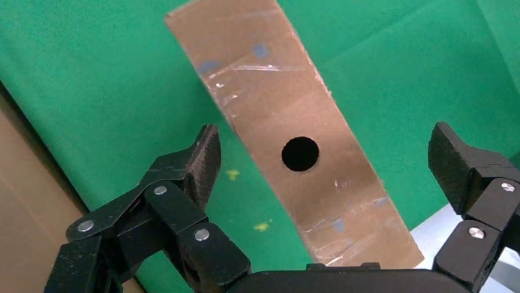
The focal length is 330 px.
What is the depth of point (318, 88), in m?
0.16
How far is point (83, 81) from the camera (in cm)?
34.0
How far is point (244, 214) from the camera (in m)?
0.41
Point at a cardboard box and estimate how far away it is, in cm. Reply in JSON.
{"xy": [232, 30], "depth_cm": 14.7}
